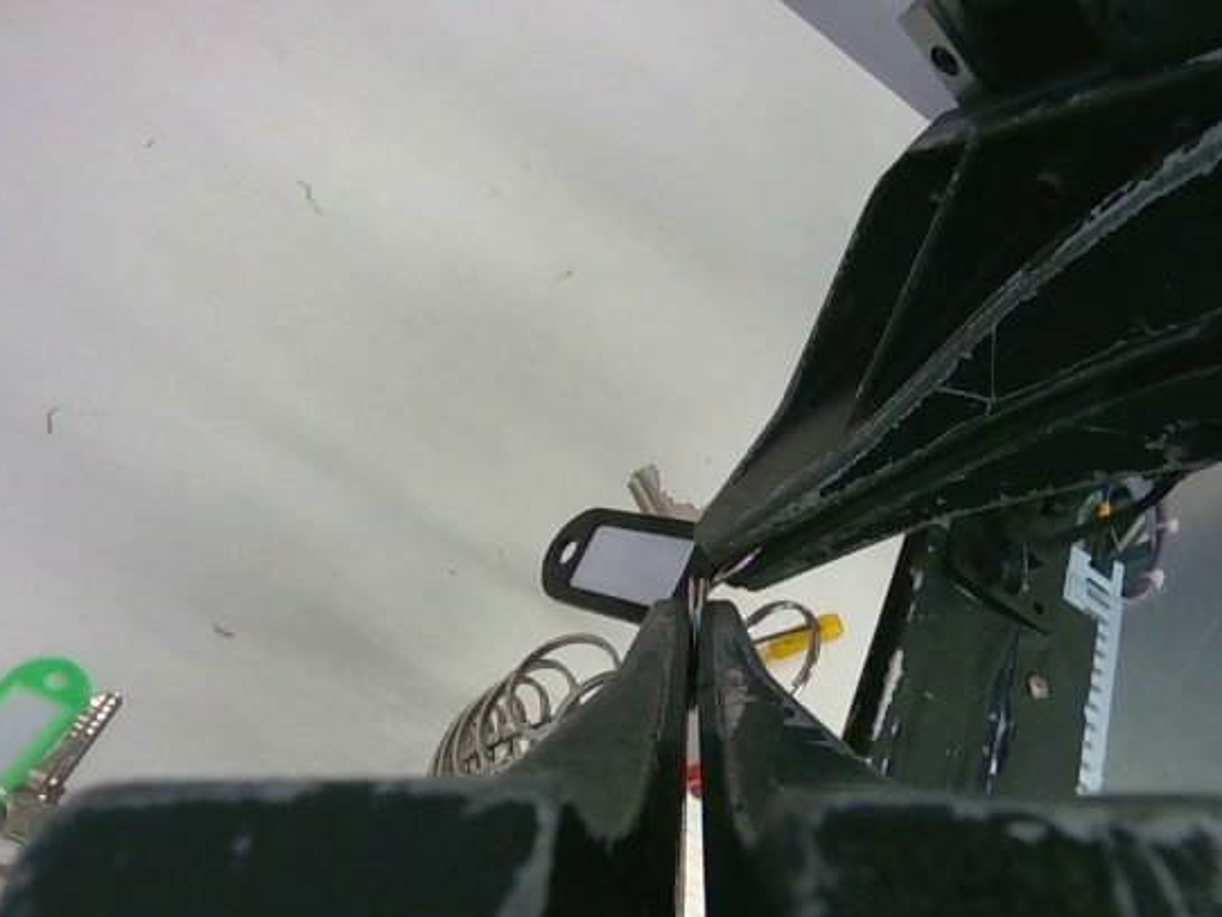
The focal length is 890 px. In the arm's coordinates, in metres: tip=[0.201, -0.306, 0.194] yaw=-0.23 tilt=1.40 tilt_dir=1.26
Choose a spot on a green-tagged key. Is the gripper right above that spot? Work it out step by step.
Green-tagged key: pixel (23, 719)
Where the gripper would land: (472, 801)
Error right in the image ≈ -0.129 m
Error up in the image ≈ 0.012 m
Image right, in the arm's axes = (cos(yaw), sin(yaw)) = (cos(-0.23), sin(-0.23)) = (0.974, -0.228)
Image up, in the arm's axes = (-sin(yaw), cos(yaw)) = (0.228, 0.974)
Move = error right * image right + error up * image up = -0.129 * (0.974, -0.228) + 0.012 * (0.228, 0.974) = (-0.123, 0.041) m
Target = tip + move = (0.201, -0.306) + (-0.123, 0.041) = (0.078, -0.265) m
Length of the move = sqrt((-0.123)^2 + 0.041^2) = 0.130 m
Lined up (within 0.02 m)? 0.130 >= 0.02, so no
